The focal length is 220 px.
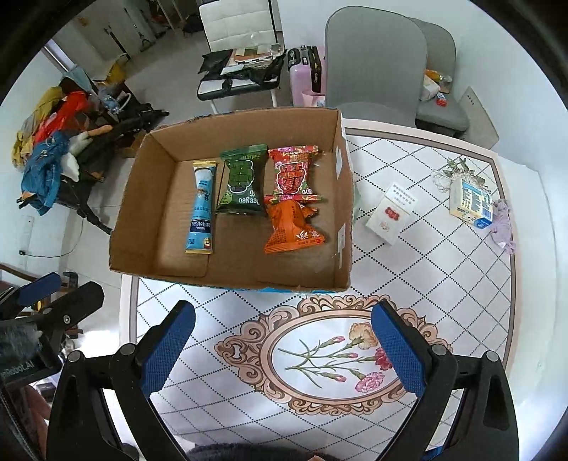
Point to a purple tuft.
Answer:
[504, 227]

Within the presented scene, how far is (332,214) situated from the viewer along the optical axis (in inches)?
13.43

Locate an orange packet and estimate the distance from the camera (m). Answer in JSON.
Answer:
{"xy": [293, 227], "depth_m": 0.287}

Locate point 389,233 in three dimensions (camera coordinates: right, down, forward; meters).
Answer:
(0.172, -0.011, 0.323)

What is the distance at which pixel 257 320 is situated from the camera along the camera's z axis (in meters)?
0.327

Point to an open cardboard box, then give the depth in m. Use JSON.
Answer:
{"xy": [128, 227], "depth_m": 0.296}

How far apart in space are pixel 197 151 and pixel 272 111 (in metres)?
0.178

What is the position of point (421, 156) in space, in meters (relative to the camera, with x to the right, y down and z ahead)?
(0.281, -0.171, 0.355)

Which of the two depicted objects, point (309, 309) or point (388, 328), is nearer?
point (388, 328)

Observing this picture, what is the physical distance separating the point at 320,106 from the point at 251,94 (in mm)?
824

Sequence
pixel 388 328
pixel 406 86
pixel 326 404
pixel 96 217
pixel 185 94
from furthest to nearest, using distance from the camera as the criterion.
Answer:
1. pixel 185 94
2. pixel 96 217
3. pixel 406 86
4. pixel 326 404
5. pixel 388 328

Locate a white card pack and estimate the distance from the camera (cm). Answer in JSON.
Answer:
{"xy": [391, 213], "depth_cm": 33.1}

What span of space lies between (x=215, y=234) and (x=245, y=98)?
4.911ft

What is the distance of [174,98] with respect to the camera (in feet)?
5.080

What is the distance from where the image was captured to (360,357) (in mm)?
292

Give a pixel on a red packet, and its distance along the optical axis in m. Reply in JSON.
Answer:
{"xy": [293, 174], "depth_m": 0.334}

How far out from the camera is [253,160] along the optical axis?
345 mm

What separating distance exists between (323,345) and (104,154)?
219.7cm

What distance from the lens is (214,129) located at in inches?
12.75

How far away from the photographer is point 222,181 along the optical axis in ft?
1.261

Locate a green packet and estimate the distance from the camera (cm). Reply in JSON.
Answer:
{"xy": [243, 186], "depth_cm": 33.3}

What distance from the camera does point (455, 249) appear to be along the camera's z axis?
1.007 feet

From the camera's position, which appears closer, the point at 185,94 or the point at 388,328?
the point at 388,328
